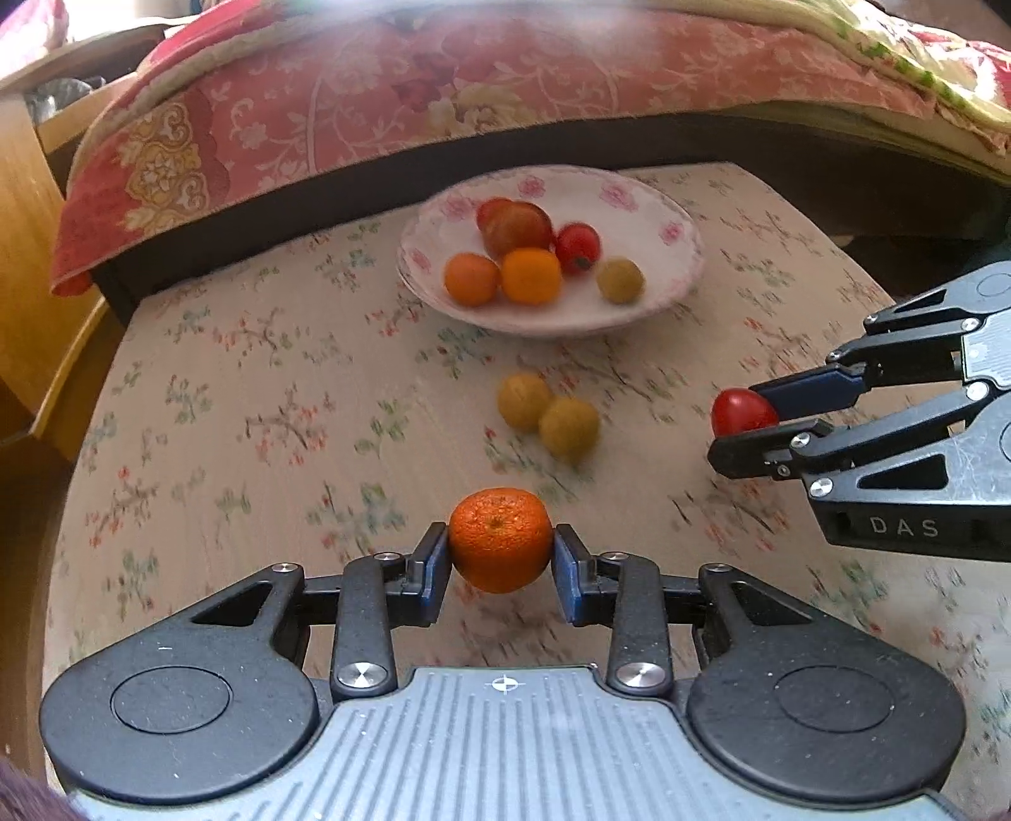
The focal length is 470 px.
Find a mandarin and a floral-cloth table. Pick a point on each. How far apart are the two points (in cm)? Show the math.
Mandarin: at (500, 537), depth ≈ 13.7 cm
Floral-cloth table: at (253, 392), depth ≈ 24.7 cm
Difference across the image ≈ 15.3 cm
Depth difference = 24.7 - 13.7 = 11.0 cm
Distance = sqrt(difference across the image^2 + depth difference^2) = sqrt(15.3^2 + 11.0^2) = 18.8 cm
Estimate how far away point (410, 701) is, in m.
0.058
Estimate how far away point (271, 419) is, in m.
0.234
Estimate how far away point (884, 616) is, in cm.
14.5
